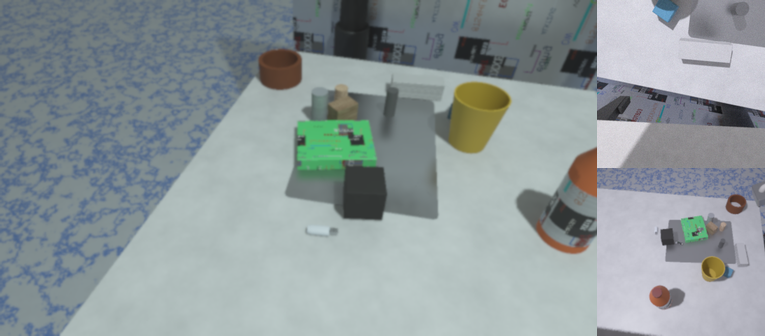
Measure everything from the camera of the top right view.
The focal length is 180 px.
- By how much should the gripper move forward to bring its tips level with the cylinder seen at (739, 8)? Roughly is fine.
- 22 cm
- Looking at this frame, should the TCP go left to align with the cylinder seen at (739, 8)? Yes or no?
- no
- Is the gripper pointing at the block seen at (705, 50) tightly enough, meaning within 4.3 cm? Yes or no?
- yes
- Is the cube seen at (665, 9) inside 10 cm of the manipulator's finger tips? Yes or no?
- no
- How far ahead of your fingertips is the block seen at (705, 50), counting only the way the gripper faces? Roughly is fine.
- 24 cm
